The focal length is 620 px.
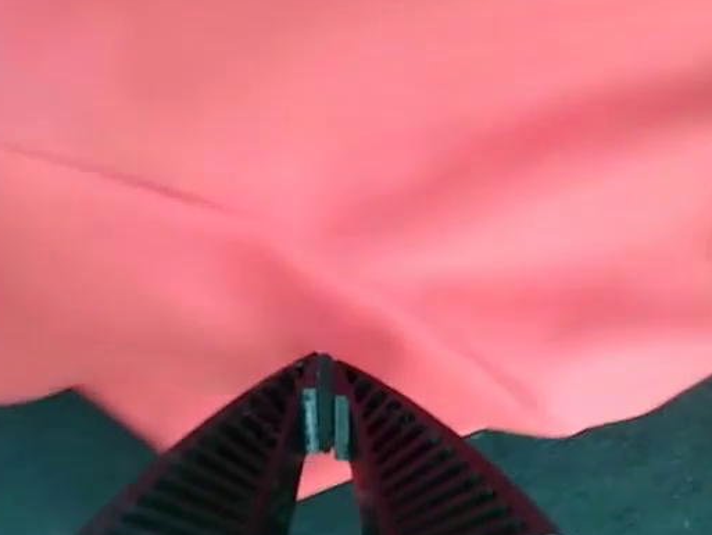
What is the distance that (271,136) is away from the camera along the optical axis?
128 mm

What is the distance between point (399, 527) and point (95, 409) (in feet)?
0.359

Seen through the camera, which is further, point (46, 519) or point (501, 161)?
point (46, 519)

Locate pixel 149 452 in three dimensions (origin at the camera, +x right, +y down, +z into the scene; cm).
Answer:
(-5.7, 5.1, 17.2)

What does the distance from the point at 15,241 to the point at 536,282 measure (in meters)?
0.116

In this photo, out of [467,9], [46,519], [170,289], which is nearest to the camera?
[467,9]

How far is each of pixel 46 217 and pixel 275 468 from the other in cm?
8.0

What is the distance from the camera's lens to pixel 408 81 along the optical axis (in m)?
0.120

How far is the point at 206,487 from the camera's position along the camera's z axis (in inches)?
3.63

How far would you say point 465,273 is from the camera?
13.8 centimetres

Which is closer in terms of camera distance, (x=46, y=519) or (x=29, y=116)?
(x=29, y=116)

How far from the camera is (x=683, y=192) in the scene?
0.125 meters

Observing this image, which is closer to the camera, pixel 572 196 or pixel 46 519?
pixel 572 196

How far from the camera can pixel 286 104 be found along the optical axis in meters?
0.124

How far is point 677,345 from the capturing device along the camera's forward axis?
0.140m

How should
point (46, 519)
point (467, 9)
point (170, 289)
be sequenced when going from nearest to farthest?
point (467, 9)
point (170, 289)
point (46, 519)

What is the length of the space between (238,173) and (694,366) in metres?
0.111

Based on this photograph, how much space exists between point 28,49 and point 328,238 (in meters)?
0.068

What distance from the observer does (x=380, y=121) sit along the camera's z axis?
12.5 centimetres

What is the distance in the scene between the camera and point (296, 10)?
4.53 inches

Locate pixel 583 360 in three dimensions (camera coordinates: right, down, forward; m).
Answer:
(0.053, 0.022, 0.144)

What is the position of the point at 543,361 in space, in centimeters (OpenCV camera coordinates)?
(4.4, 2.2, 14.6)

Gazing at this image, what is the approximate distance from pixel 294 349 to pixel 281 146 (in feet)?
0.163
